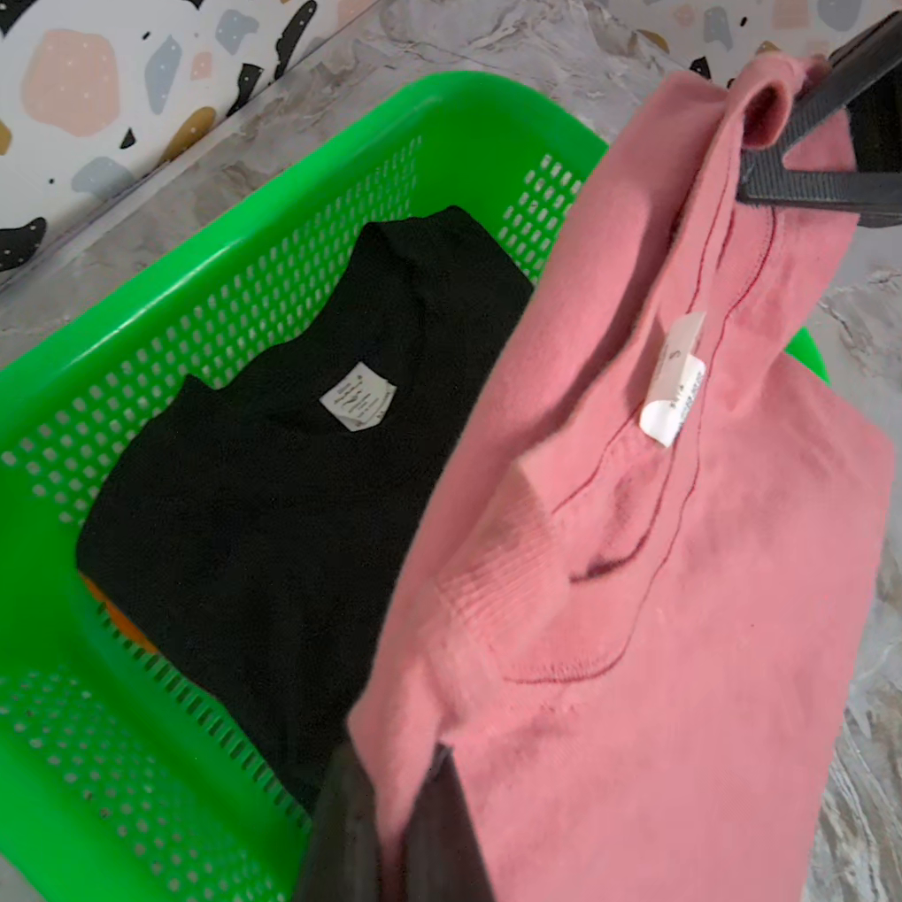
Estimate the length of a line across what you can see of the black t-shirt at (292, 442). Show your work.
True span ≈ 21.5 cm
Endpoints: (192, 680), (386, 222)
Span in pixels = √((386 − 192)² + (680 − 222)²) = 497 px
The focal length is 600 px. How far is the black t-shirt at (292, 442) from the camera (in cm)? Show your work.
Distance = focal length × true span ÷ span in pixels = 600 × 21.5 ÷ 497 = 26.0 cm
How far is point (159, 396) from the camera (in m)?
0.254
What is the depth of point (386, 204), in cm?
31.3
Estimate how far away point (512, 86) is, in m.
0.312
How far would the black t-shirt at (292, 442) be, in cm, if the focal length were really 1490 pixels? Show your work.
Distance = focal length × true span ÷ span in pixels = 1490 × 21.5 ÷ 497 = 64.5 cm
